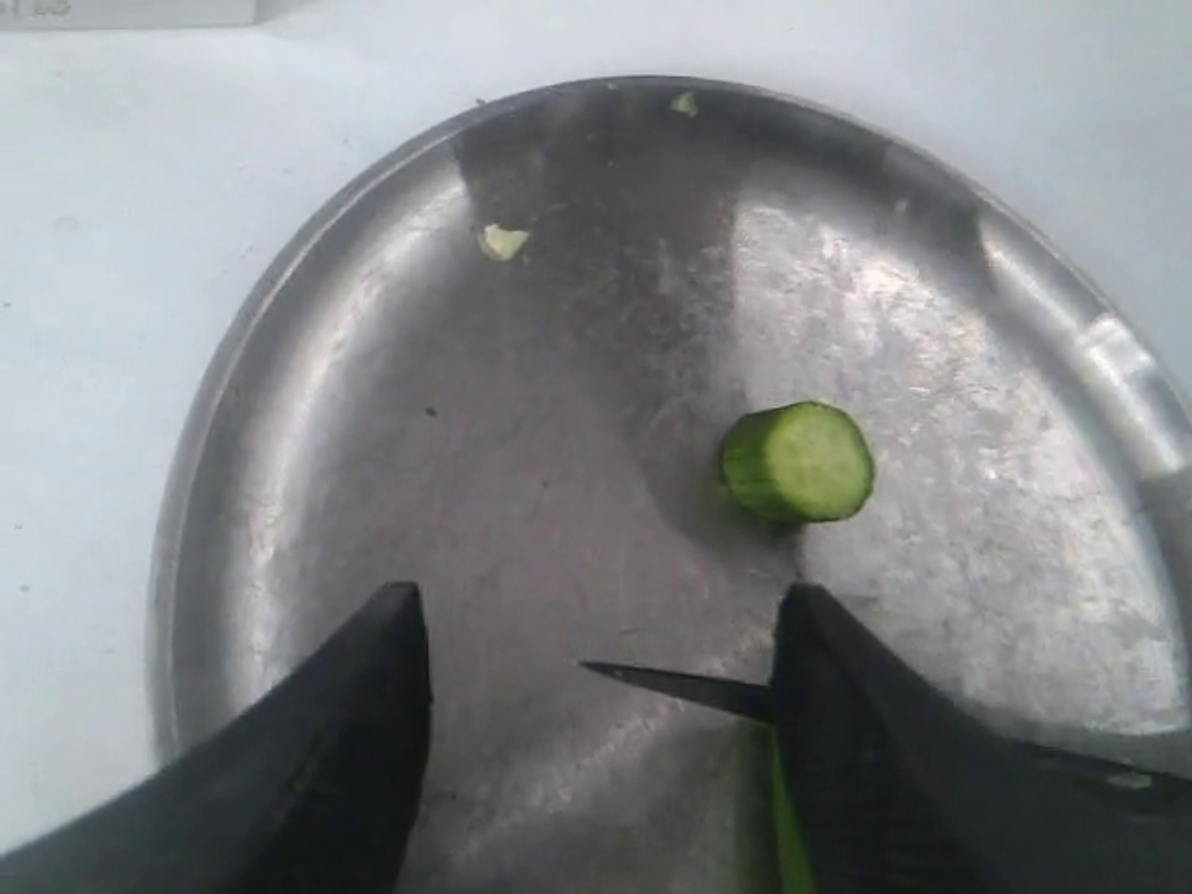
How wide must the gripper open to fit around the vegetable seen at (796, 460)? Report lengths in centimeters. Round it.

3 centimeters

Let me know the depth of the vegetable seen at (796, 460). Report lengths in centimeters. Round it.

20 centimeters

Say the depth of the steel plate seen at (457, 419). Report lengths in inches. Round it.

8 inches

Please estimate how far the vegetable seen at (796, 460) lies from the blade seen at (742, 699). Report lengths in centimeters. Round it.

5 centimeters

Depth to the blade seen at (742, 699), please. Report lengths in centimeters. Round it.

19 centimeters

